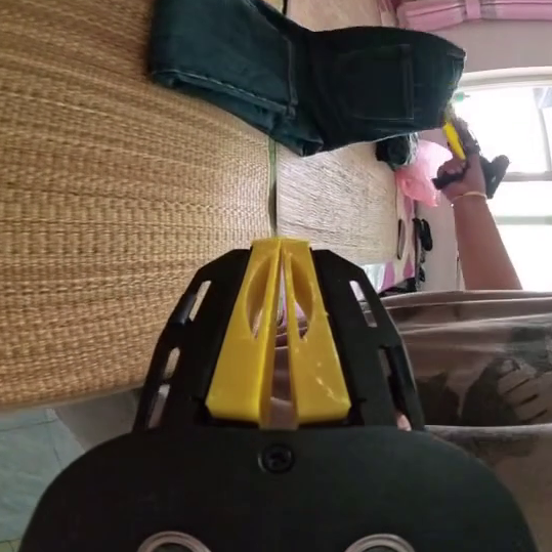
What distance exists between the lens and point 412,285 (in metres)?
1.559

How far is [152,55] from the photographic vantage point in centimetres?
24.7

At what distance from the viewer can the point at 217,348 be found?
0.079 meters

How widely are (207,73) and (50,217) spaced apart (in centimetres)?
25.1

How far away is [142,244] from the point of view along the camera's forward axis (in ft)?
0.928

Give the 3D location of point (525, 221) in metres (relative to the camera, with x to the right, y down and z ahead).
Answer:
(1.685, -0.309, 1.490)

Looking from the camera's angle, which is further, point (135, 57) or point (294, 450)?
point (135, 57)

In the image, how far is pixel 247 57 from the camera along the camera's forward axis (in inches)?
13.86

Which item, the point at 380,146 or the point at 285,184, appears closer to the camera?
the point at 285,184

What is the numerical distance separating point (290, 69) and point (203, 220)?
33.8 cm

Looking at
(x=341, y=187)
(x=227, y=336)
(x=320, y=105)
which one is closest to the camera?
(x=227, y=336)

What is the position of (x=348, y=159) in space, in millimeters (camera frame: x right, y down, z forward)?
(201, -315, 731)

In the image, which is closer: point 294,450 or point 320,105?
point 294,450

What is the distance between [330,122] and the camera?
0.496 m

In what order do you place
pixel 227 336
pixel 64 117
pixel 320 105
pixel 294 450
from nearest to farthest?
1. pixel 294 450
2. pixel 227 336
3. pixel 64 117
4. pixel 320 105

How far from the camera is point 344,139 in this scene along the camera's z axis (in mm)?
518

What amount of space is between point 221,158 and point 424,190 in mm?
1208

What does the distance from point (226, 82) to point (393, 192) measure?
0.994 m

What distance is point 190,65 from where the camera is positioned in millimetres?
276

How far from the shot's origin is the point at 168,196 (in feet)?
0.991

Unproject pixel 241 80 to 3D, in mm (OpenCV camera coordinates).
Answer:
(-51, -274, 347)

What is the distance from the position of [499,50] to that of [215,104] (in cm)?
225.6

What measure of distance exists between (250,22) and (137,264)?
0.411m
